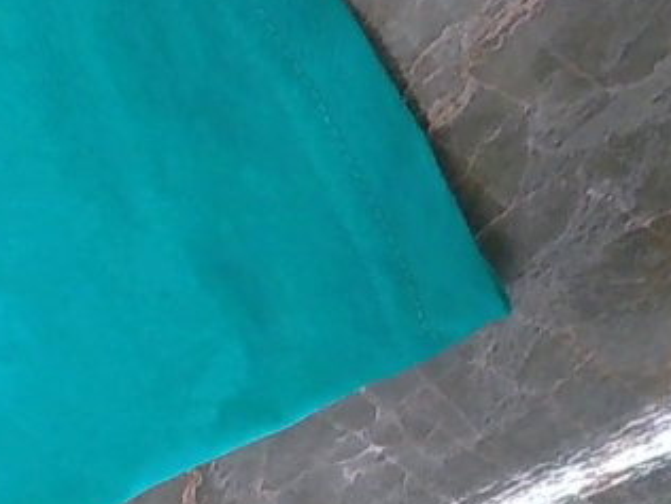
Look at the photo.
What is the depth value of the spot at x=629, y=305, in cm? Just the number.
Answer:
14.0
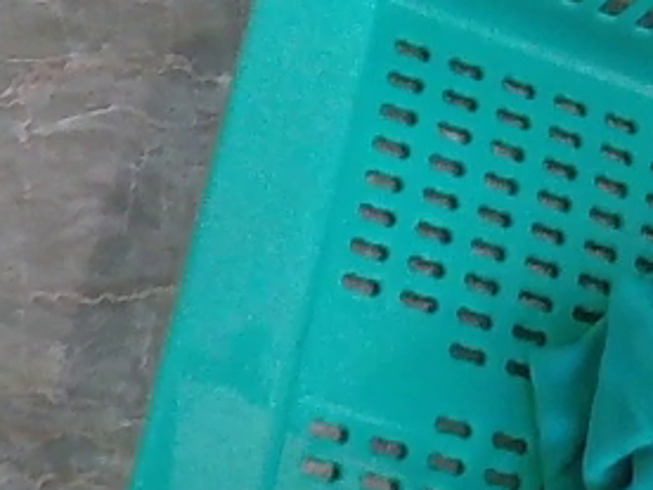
What is the depth value of the spot at x=50, y=308, in cm? Just the number.
Answer:
20.4
